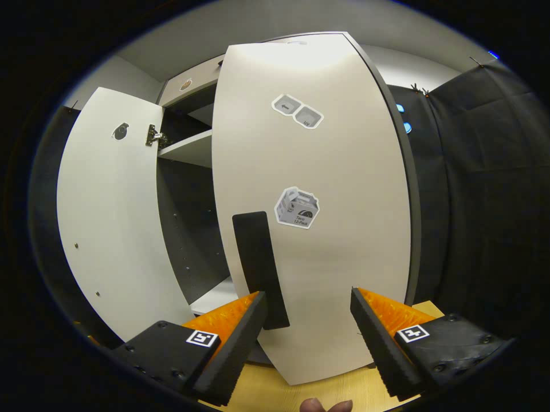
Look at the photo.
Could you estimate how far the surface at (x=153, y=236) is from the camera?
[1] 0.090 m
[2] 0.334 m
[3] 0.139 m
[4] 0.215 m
[2]

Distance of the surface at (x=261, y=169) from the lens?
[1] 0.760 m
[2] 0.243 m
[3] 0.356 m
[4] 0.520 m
[2]

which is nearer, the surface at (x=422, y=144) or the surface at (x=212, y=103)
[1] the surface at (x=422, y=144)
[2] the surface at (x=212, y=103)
[2]

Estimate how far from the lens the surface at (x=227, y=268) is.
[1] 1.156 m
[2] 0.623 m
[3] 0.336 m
[2]

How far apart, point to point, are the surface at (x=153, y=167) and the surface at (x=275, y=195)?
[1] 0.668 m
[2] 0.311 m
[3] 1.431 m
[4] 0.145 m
[2]

